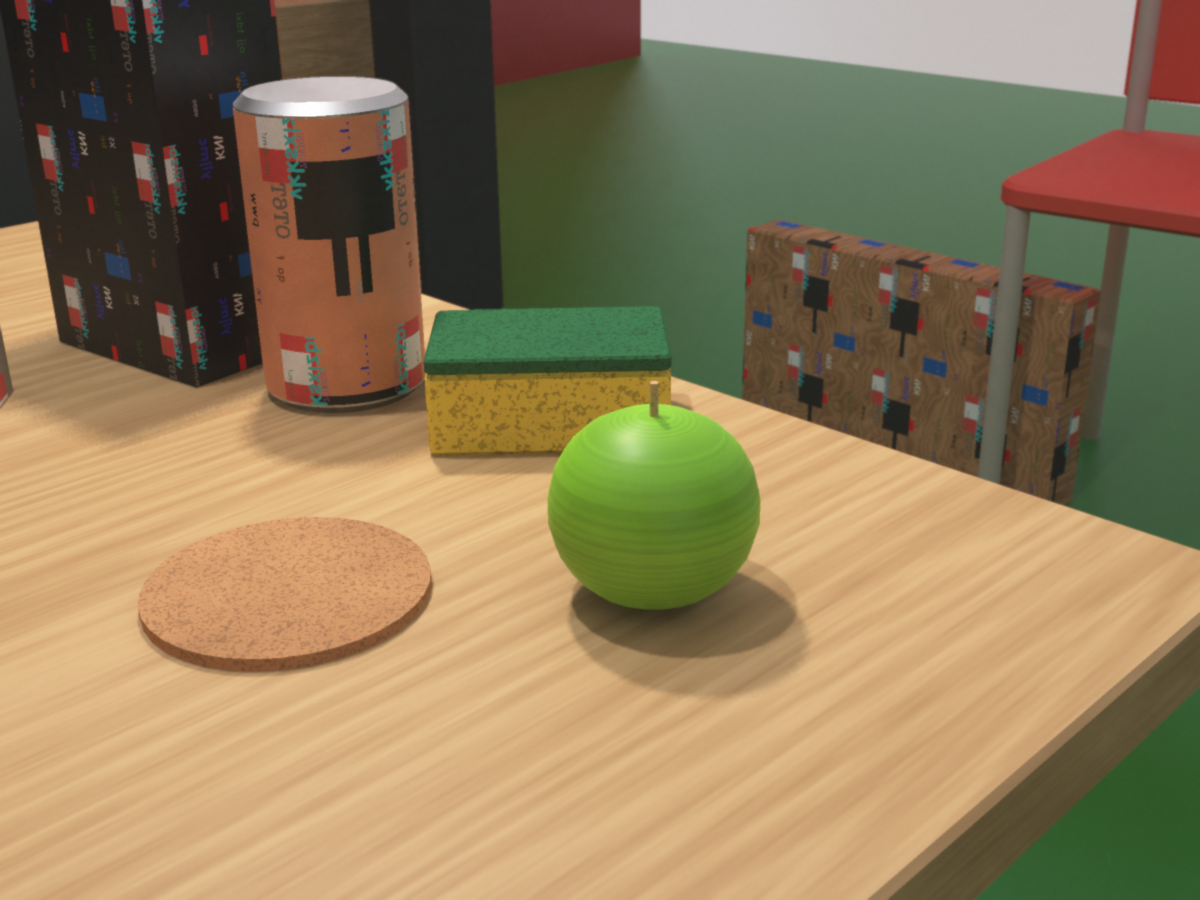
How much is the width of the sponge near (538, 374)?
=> Close to 8.9 centimetres.
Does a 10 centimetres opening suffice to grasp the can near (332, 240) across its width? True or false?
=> True
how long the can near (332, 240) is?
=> Estimated 13.1 centimetres.
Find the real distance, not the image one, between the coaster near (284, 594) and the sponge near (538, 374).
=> Close to 13.4 centimetres.
